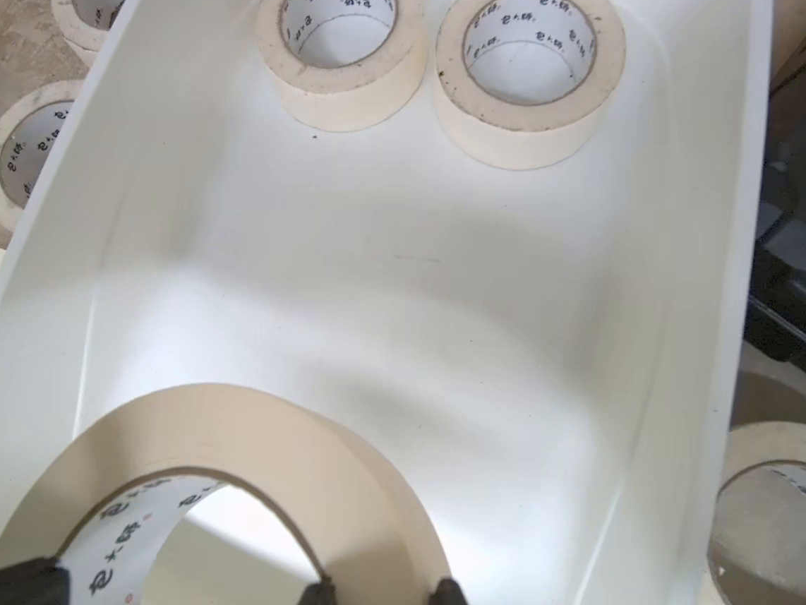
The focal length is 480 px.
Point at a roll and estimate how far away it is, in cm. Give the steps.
Pixel: (342, 6)
Opposite edges: (258, 41), (425, 33)
Size in pixels = √((425 - 258)² + (41 - 33)²) = 167 px
Real size ≈ 11.0 cm
Distance = focal length · real size / size in pixels = 480 · 11.0 / 167 = 31.6 cm
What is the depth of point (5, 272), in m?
0.231
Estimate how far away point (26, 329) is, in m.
0.242
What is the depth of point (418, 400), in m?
0.283
